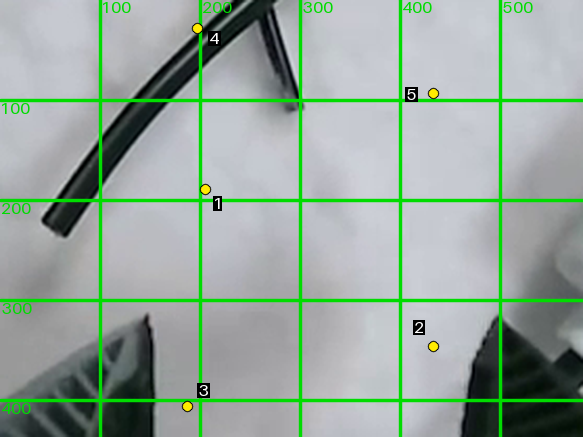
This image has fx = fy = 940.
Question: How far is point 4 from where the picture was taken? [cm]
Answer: 16.4 cm

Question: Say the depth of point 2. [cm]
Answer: 15.7 cm

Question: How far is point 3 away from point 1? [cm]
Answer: 3.7 cm

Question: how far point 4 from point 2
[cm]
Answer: 6.7 cm

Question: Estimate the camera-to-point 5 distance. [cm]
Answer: 15.8 cm

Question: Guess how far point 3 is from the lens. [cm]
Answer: 16.2 cm

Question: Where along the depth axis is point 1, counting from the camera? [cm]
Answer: 16.3 cm

